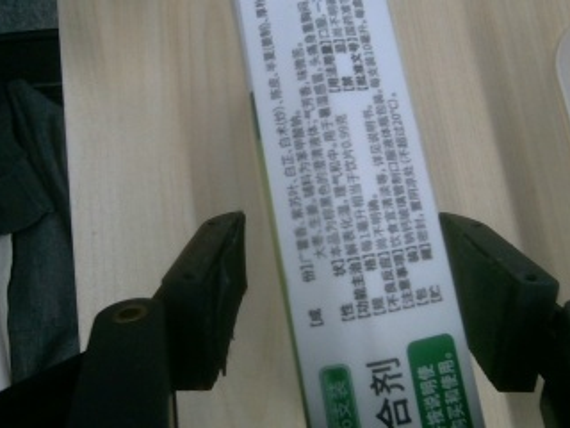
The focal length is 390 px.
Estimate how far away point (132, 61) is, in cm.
16.5
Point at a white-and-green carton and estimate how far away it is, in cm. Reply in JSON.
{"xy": [374, 312], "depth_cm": 6.1}
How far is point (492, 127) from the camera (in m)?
0.168
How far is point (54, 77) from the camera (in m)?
0.300
